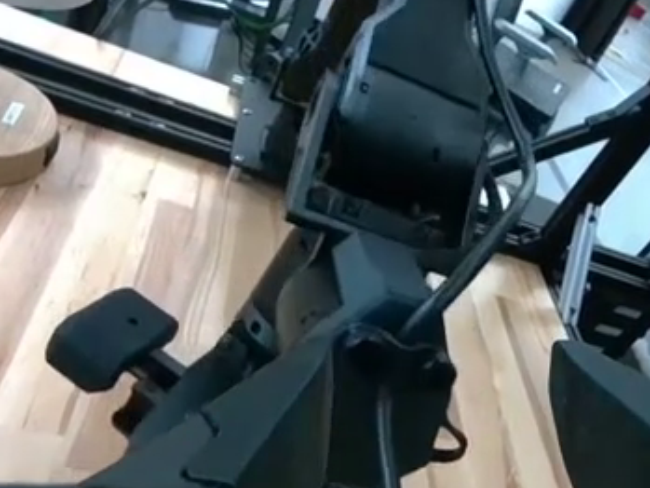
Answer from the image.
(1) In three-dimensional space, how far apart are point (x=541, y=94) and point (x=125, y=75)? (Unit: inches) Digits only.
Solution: 74.0
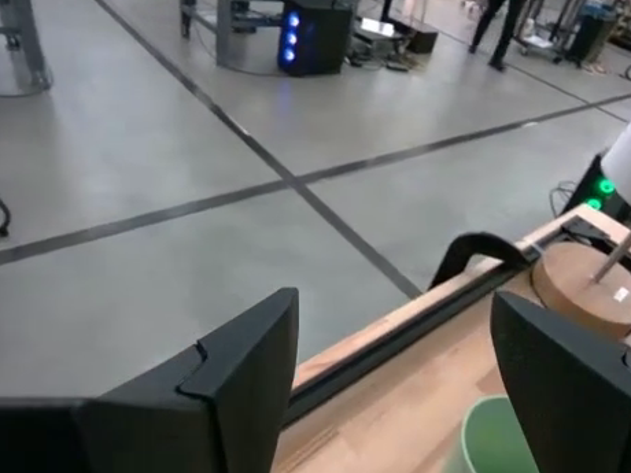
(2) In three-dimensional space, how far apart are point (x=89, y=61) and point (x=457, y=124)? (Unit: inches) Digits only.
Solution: 96.7
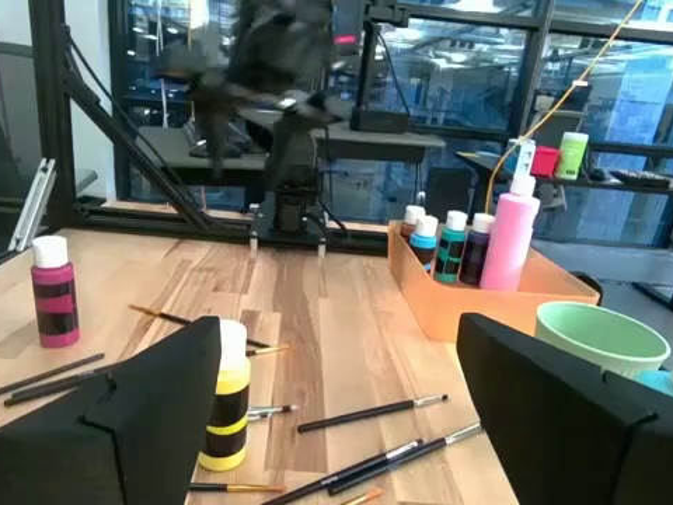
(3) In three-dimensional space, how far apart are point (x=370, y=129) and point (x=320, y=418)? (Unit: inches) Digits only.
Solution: 44.7
